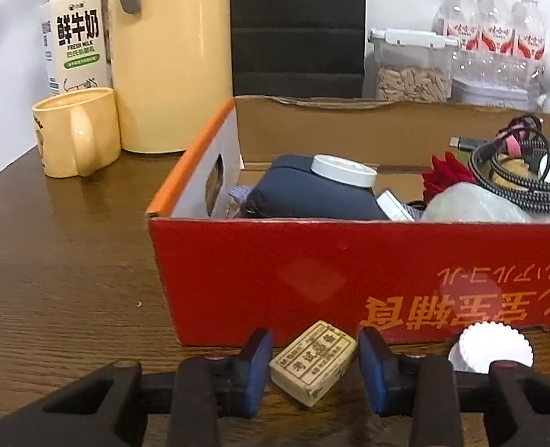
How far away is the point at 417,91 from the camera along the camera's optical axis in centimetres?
51.2

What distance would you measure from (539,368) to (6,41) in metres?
0.888

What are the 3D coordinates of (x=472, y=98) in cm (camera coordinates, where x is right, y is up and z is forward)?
(27.1, 17.7, 51.3)

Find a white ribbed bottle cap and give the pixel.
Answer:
[489, 354]

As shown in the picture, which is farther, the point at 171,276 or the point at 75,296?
the point at 75,296

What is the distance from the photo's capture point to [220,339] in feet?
0.623

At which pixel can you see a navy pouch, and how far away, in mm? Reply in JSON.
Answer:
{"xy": [313, 197], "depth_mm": 216}

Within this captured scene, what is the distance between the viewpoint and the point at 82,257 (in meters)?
0.270

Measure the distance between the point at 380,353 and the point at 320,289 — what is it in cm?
6.1

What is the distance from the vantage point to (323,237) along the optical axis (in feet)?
0.507

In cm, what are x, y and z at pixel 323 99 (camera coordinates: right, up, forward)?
(4.1, 10.9, 35.4)

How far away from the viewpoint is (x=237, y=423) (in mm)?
156

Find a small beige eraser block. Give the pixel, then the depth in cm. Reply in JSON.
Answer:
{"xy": [313, 361], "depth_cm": 15.2}

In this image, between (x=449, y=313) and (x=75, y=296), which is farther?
(x=75, y=296)

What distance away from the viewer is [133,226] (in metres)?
0.305

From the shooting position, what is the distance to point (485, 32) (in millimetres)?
539

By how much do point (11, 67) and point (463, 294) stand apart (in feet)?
2.697

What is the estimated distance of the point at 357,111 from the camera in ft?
1.165

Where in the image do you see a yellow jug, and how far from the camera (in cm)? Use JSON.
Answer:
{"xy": [168, 29], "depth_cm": 38.2}

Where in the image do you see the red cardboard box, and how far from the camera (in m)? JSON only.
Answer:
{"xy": [264, 274], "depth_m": 0.166}

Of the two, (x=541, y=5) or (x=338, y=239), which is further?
(x=541, y=5)

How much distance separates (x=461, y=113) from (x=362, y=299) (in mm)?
259
